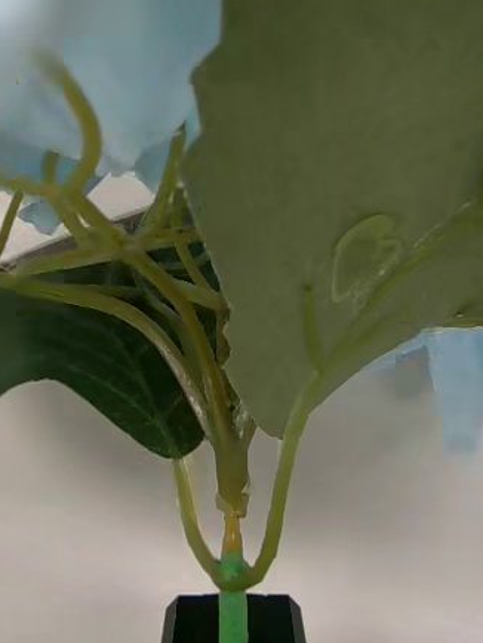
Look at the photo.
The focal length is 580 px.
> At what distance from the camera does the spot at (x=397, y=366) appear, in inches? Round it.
6
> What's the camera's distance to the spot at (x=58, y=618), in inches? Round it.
6
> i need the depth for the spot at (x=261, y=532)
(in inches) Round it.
6
